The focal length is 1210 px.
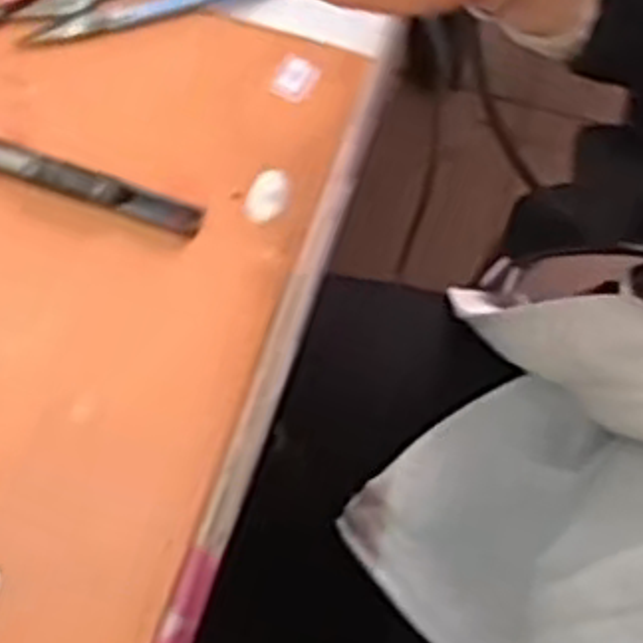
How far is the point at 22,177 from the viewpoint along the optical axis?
1.454 feet

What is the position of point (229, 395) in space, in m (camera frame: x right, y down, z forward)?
(-0.031, 0.025, 0.419)

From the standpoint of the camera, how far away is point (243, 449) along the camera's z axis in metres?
0.415

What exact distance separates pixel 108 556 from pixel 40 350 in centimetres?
7.4

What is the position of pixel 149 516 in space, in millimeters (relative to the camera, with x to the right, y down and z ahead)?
(-56, 64, 409)

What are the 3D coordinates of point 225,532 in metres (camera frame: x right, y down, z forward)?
(-0.031, 0.070, 0.413)

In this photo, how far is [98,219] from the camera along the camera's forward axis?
0.434m

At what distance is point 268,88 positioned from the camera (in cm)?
44.8

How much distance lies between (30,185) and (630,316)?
216 millimetres

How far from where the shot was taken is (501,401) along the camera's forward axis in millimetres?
486

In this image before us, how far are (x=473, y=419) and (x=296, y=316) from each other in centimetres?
10.4

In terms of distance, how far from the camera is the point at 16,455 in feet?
1.367

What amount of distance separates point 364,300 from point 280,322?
6.06 inches

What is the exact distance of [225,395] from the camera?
418mm

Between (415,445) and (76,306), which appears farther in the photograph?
(415,445)

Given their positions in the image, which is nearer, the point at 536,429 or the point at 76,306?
the point at 76,306

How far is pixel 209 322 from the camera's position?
0.424m

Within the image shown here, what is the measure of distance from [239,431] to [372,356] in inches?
5.33

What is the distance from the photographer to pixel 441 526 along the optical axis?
1.580 ft

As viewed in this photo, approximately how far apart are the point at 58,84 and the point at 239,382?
5.23 inches
